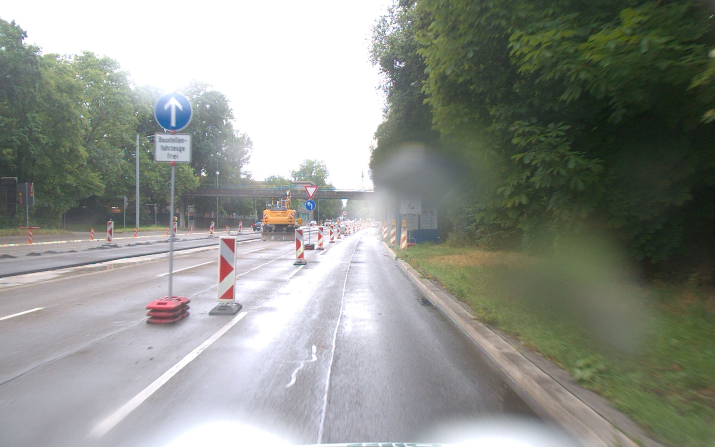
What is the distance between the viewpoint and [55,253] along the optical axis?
24.9m

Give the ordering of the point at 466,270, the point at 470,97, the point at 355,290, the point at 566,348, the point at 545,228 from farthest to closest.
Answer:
the point at 545,228 > the point at 466,270 > the point at 355,290 > the point at 470,97 > the point at 566,348

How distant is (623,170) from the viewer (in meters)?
9.99

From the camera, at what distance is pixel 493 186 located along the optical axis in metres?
11.0

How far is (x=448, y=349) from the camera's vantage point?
752cm

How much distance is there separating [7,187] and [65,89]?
437 inches

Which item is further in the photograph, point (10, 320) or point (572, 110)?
point (572, 110)

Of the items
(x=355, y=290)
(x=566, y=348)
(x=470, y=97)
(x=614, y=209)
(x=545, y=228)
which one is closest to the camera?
(x=566, y=348)

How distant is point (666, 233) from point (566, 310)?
2.90 metres

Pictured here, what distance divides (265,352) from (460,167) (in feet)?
20.6

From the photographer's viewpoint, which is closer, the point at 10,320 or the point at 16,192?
the point at 10,320

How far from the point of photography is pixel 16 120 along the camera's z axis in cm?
5243

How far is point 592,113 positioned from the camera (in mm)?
10630

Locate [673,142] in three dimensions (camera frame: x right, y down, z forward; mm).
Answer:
(5378, -1279, 10438)

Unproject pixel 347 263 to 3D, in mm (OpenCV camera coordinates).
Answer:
(-610, 1611, 23056)

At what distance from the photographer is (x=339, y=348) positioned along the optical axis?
755 cm

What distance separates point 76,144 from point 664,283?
48715mm

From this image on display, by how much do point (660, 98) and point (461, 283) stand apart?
18.2ft

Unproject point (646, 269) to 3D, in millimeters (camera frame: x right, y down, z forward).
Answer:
(5451, 911, 11566)

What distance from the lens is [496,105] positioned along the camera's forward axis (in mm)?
11362

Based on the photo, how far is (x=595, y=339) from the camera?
6.91 meters

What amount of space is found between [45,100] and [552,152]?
1856 inches

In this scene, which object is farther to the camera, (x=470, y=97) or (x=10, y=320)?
(x=470, y=97)
